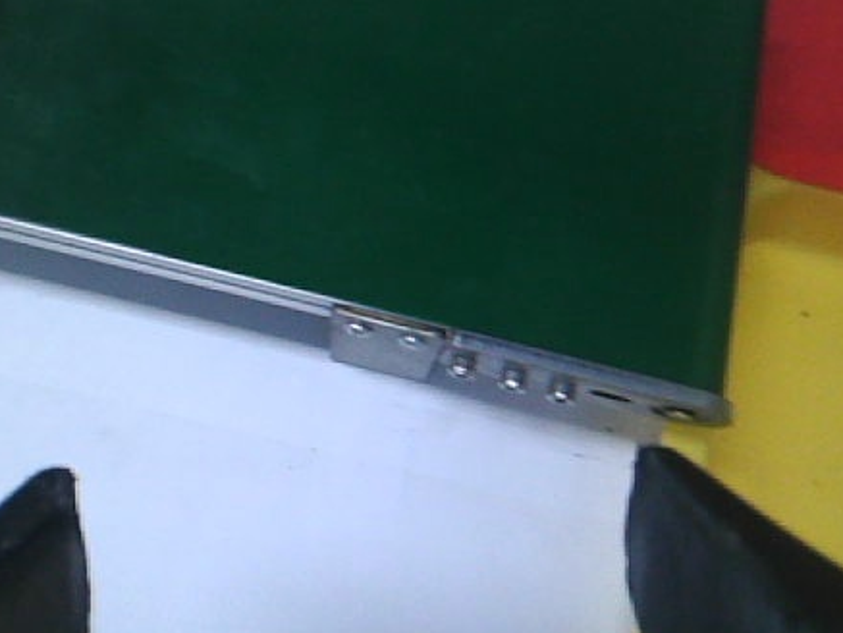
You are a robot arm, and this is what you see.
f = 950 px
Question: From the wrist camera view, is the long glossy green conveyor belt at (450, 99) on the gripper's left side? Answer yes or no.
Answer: no

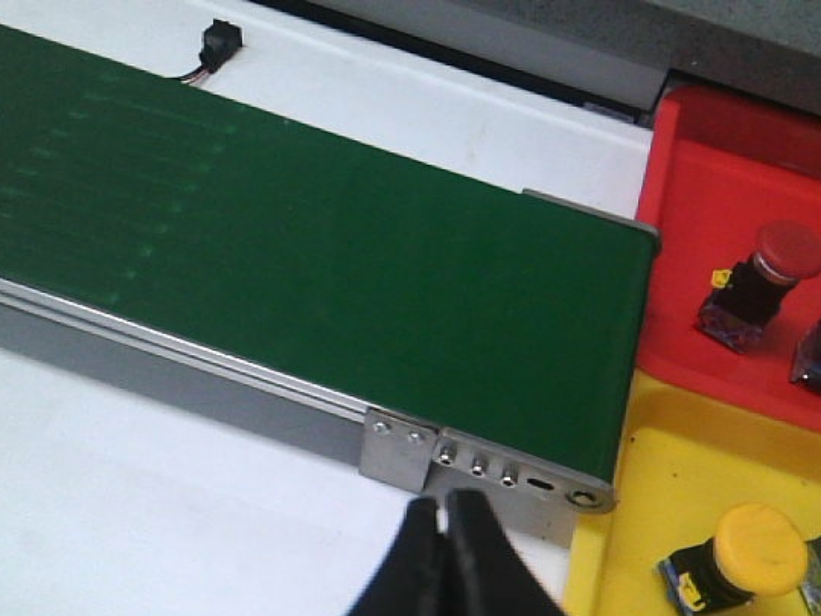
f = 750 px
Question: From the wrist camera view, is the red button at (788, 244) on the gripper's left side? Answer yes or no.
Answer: no

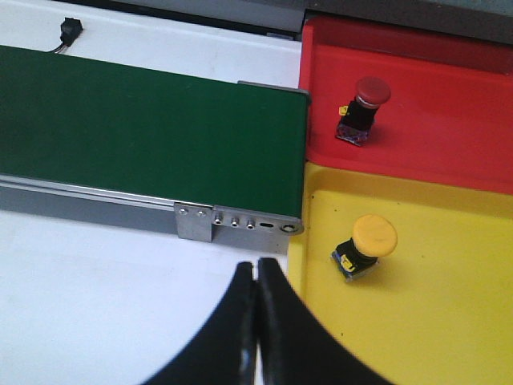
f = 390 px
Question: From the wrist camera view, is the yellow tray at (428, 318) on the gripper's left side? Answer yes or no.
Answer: no

